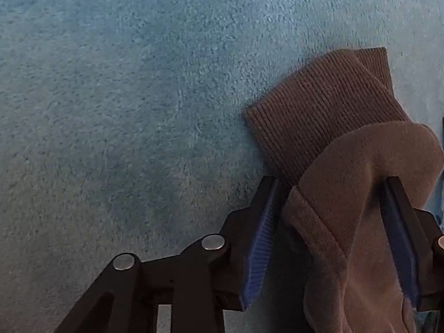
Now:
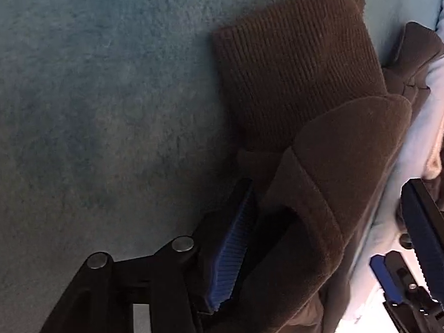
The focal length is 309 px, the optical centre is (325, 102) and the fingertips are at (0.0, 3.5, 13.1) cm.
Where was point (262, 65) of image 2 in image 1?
[286, 123]
